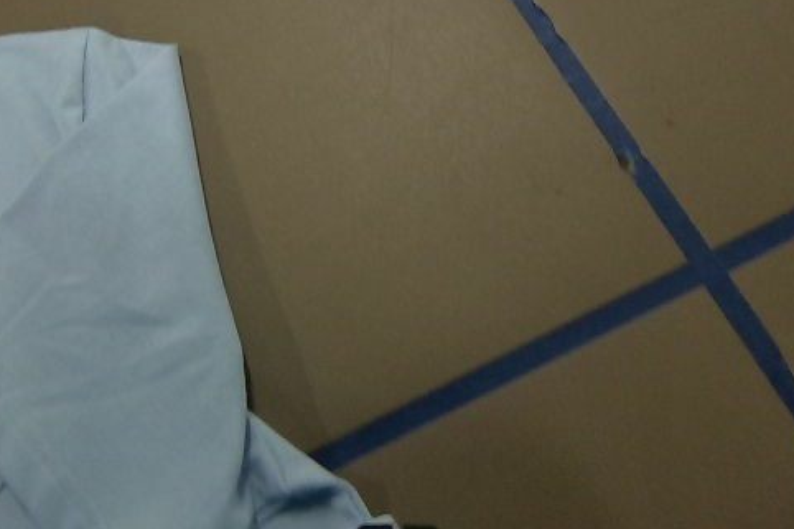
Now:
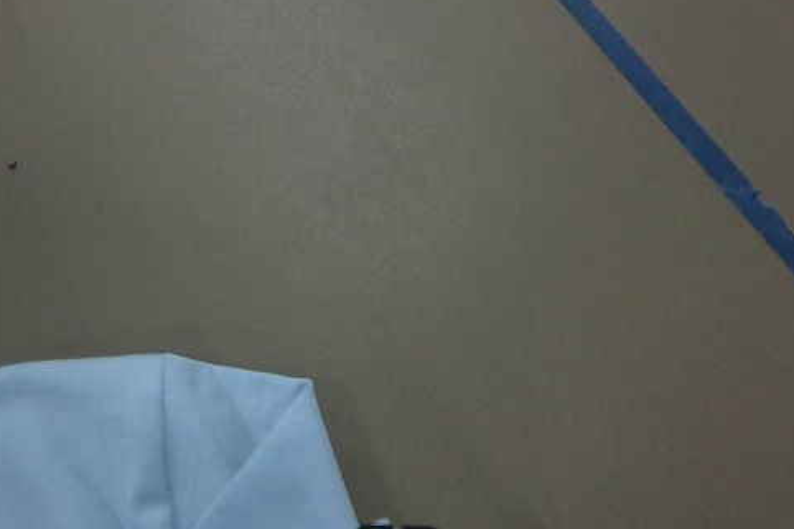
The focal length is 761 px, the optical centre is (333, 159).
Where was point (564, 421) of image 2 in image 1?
[331, 72]
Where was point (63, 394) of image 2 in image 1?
[30, 51]
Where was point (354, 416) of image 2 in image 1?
[202, 67]
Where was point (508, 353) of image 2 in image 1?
[305, 34]
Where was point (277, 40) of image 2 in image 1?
out of view
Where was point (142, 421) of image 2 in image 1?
[73, 64]
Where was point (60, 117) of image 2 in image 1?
out of view
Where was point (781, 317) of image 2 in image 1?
[489, 14]
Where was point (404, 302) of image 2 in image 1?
[246, 5]
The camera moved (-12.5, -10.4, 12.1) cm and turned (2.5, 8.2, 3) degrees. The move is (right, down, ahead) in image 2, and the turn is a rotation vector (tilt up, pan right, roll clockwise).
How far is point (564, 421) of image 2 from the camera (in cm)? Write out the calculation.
Same point in image 1: (331, 72)
Lens distortion: small
With the camera's turn undone = (331, 72) rotated by (-2.5, -8.2, -3) degrees = (218, 108)
Parallax in x = 218 - 564 = -346 px
Pixels from centre = 218 - 333 = -115 px
Depth = (focal length · move right - pixels from centre · move ahead) / parallax = (761 · (-12.5) - (-115) · 12.1) / (-346) = (-9512.5 - (-1391.5)) / (-346) = -8121 / (-346) = 23.5 cm
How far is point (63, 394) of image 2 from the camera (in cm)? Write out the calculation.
Same point in image 1: (30, 51)
Lens distortion: small
With the camera's turn undone = (30, 51) rotated by (-2.5, -8.2, -3) degrees = (-108, 98)
Parallax in y = 98 - 394 = -296 px
Pixels from centre = 98 - 159 = -61 px
Depth = (focal length · move down - pixels from centre · move ahead) / parallax = (761 · (-10.4) - (-61) · 12.1) / (-296) = (-7914.4 - (-738.1)) / (-296) = -7176.3 / (-296) = 24.2 cm
